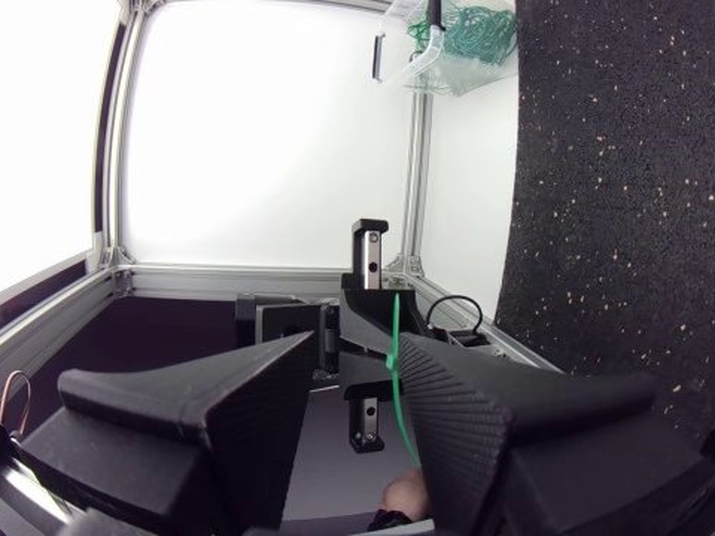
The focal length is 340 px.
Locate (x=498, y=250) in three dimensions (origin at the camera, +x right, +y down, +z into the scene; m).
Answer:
(0.234, -0.027, 0.531)

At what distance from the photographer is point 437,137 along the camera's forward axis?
74.0 centimetres

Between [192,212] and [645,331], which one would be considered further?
[192,212]

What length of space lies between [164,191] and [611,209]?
0.85 meters

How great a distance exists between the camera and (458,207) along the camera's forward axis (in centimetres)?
65.8

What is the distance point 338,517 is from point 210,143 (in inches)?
57.43

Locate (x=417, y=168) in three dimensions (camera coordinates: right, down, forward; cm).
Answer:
(14.8, -24.2, 79.7)

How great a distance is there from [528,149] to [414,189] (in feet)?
1.30

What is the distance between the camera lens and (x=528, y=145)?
0.43m

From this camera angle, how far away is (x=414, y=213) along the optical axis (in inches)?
32.48

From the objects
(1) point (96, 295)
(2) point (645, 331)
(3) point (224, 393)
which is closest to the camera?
(3) point (224, 393)

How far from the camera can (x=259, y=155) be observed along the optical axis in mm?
734

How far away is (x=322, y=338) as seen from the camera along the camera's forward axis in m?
0.23

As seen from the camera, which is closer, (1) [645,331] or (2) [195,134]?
(1) [645,331]

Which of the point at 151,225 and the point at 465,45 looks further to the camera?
the point at 151,225

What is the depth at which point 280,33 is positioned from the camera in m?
0.66

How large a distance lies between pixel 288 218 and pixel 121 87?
1.796ft

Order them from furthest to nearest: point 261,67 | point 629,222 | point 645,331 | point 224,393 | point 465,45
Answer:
point 261,67, point 465,45, point 629,222, point 645,331, point 224,393

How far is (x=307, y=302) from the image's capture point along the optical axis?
0.24 m

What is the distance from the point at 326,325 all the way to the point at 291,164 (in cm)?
61.2

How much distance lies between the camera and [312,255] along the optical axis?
823 millimetres

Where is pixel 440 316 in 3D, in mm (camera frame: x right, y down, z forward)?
(165, 98, 662)

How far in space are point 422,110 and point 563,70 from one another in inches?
18.22
